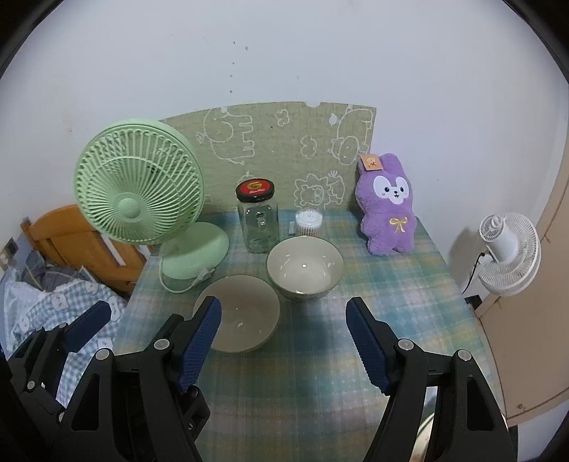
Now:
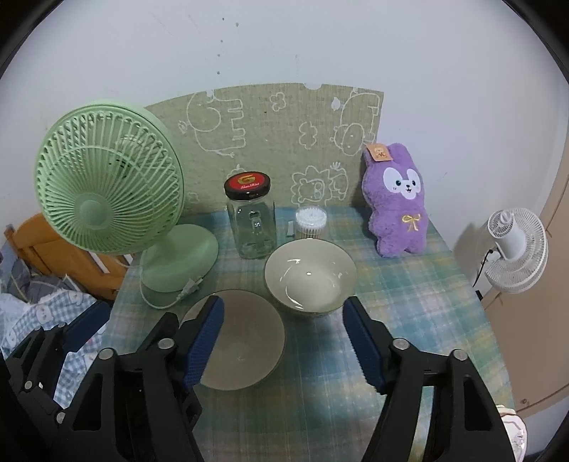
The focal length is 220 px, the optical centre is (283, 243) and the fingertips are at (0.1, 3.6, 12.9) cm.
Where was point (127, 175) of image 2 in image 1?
[157, 179]
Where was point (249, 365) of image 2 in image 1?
[250, 334]
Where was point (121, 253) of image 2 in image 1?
[146, 244]
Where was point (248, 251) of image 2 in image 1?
[254, 246]
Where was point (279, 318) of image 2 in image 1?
[277, 300]
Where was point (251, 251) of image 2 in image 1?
[257, 246]
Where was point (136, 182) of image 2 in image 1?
[166, 186]
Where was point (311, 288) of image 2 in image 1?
[306, 276]
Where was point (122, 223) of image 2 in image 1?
[153, 217]
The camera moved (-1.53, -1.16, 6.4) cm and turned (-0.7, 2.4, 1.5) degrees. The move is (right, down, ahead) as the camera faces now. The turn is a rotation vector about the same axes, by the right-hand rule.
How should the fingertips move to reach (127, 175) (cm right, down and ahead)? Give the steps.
Same point in image 1: (157, 179)
Lens distortion: too large to triangulate
Depth by eye: about 16.3 cm
Right of the camera: about -14.9 cm
Down from the camera: about -6.5 cm
From the fingertips = (right, down, depth) - fingertips = (-14.9, -6.5, 16.3) - (0.1, 3.6, 12.9) = (-15.0, -10.1, 3.4) cm
Between the fingers? no
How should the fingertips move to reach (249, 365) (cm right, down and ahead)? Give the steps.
Same point in image 1: (250, 334)
Lens distortion: too large to triangulate
Depth by eye: about 20.4 cm
Right of the camera: about -3.5 cm
Down from the camera: about 12.9 cm
From the fingertips = (right, down, depth) - fingertips = (-3.5, 12.9, 20.4) - (0.1, 3.6, 12.9) = (-3.6, 9.3, 7.5) cm
Between the fingers? no
